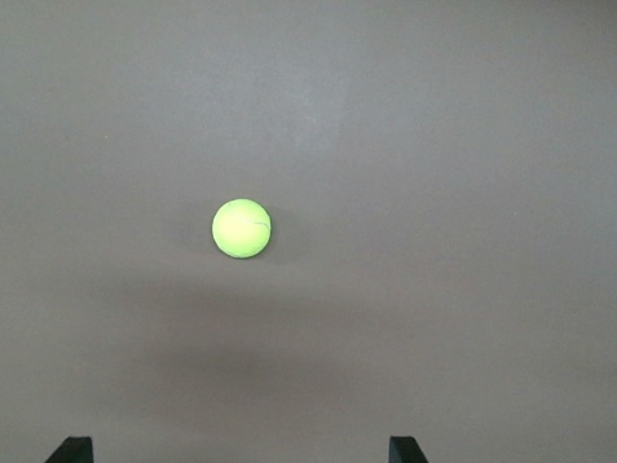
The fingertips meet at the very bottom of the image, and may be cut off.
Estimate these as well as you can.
The gripper should point straight at the fuzzy yellow-green tennis ball. How far must it move in each in-plane direction? Reply in plain English.
Translate 1.1 inches left and 2.5 inches up.
what's the forward distance to the fuzzy yellow-green tennis ball from the fingertips along the gripper's pointing direction
Reply in plain English.
About 15.3 inches.
